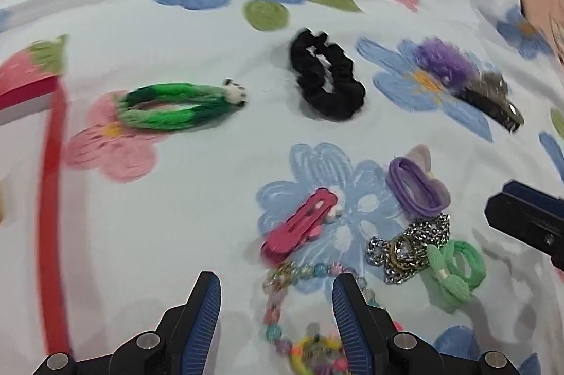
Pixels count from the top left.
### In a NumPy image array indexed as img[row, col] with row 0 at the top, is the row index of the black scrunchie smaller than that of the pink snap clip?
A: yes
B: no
A

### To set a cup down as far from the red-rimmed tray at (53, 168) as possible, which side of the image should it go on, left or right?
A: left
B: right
B

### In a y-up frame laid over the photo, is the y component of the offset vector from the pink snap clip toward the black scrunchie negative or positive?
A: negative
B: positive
B

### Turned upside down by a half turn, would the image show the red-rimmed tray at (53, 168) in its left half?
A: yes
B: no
B

